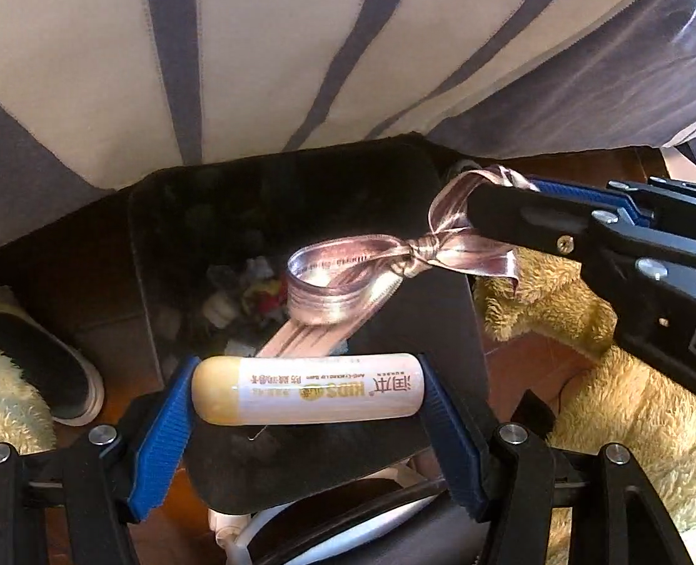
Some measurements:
depth at the striped bedding at pixel (x=247, y=15) = 0.072 m
pixel of the black bin = (x=160, y=259)
the point at (x=588, y=310) distance from viewpoint = 0.302 m
lip balm tube in view = Yes
closest between the point at (x=129, y=24) and the point at (x=564, y=100) = The point at (x=129, y=24)
